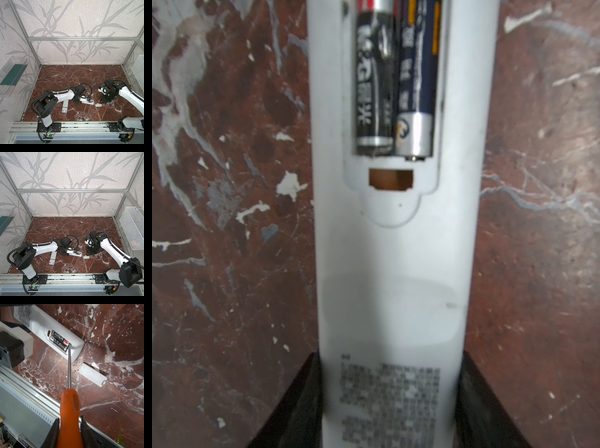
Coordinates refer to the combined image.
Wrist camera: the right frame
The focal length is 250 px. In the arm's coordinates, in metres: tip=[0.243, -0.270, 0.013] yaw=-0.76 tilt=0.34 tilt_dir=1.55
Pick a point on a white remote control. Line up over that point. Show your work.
White remote control: at (395, 272)
Spot straight below the gripper: (389, 368)
Offset right in the picture ≈ 0.005 m
Offset up in the picture ≈ 0.042 m
Picture right, in the arm's axes = (cos(yaw), sin(yaw)) = (cos(-0.76), sin(-0.76)) = (0.725, -0.689)
Picture up, in the arm's axes = (-sin(yaw), cos(yaw)) = (0.689, 0.725)
Move = offset right · picture right + offset up · picture up = 0.005 · (0.725, -0.689) + 0.042 · (0.689, 0.725) = (0.033, 0.027) m
Target = tip + move = (0.243, -0.270) + (0.033, 0.027) = (0.276, -0.243) m
Distance to move = √(0.033² + 0.027²) = 0.043 m
Already lined up (within 0.02 m)? 0.043 ≥ 0.02, so no
